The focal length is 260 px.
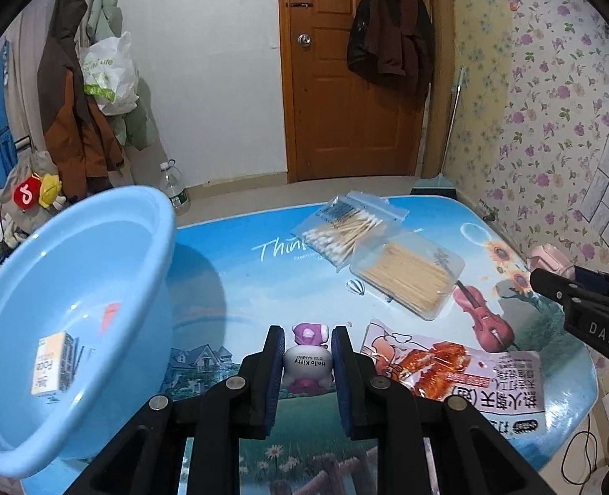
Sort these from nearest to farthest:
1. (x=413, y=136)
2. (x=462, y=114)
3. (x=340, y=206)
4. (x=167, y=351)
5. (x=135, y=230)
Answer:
(x=167, y=351), (x=135, y=230), (x=340, y=206), (x=462, y=114), (x=413, y=136)

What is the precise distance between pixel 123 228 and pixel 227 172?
1420 millimetres

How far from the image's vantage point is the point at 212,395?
0.07 meters

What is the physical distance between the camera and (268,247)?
0.879ft

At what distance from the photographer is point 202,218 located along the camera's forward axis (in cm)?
137.0

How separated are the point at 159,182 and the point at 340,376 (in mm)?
1701

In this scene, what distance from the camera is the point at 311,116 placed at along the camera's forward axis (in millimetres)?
1364

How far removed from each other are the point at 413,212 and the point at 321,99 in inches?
50.37

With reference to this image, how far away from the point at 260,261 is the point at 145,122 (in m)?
1.23

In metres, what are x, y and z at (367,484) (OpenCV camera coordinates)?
(0.036, 0.134, 0.095)

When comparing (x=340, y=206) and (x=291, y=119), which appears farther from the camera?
(x=291, y=119)

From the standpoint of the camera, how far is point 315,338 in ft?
0.37

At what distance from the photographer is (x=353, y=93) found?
130.4 centimetres

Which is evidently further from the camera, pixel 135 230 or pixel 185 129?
pixel 185 129

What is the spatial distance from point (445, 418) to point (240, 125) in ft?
5.06

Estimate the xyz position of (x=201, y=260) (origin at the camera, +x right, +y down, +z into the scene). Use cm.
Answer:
(-10.9, 1.2, 25.8)

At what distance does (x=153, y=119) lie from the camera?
3.819ft

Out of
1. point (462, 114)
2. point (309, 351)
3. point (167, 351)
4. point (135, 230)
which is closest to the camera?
point (309, 351)

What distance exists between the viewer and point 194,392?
0.15 meters

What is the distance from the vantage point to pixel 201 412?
2.29 inches

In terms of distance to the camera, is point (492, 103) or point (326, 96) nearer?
point (492, 103)

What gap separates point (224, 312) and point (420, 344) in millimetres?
157

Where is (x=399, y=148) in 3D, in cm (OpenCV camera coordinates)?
(63.9, -68.5, 157.7)
